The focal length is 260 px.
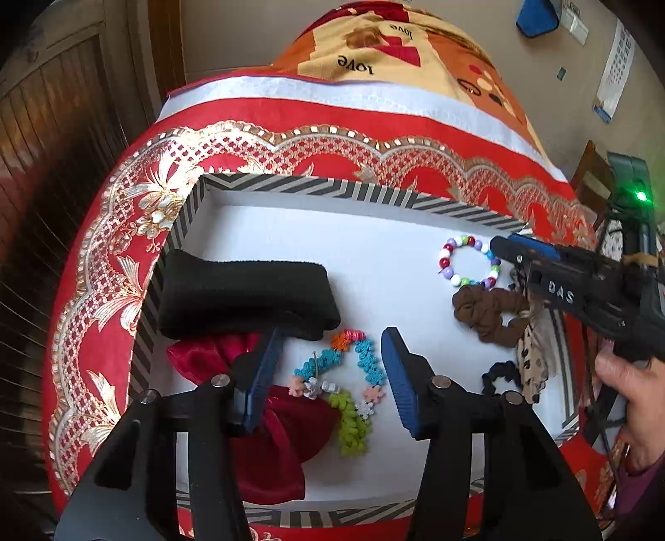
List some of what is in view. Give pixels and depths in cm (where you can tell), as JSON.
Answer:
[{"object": "striped-rimmed white tray", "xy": [353, 189], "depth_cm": 19.8}, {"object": "red satin pouch", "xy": [282, 433], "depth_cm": 11.4}, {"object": "black padded roll", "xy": [245, 297], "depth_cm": 13.1}, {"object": "black scrunchie", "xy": [498, 374], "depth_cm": 15.7}, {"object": "brown scrunchie", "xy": [488, 310], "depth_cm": 16.3}, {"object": "flower-link bracelet", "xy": [345, 387]}]

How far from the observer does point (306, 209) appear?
0.215 m

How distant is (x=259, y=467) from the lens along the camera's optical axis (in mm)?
94

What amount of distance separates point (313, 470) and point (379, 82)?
0.390 m

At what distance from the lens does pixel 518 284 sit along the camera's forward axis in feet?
0.633

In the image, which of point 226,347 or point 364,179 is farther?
point 364,179

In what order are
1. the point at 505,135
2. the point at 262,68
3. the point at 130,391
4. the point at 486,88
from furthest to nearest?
the point at 486,88 > the point at 505,135 > the point at 262,68 > the point at 130,391

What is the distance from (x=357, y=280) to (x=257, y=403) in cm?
12.8

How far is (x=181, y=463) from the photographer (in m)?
0.106

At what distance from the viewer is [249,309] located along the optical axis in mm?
135

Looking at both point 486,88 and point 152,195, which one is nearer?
point 152,195

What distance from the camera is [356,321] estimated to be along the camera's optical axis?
17.4 cm

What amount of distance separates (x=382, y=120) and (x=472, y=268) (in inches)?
7.42

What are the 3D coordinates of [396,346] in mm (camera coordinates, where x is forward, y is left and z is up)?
(101, -28, -31)

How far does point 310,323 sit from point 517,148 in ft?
1.315

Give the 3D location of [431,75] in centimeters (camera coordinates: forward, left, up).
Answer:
(26.8, -14.8, 28.5)

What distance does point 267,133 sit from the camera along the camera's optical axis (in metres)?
0.227

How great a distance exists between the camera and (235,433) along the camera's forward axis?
64mm
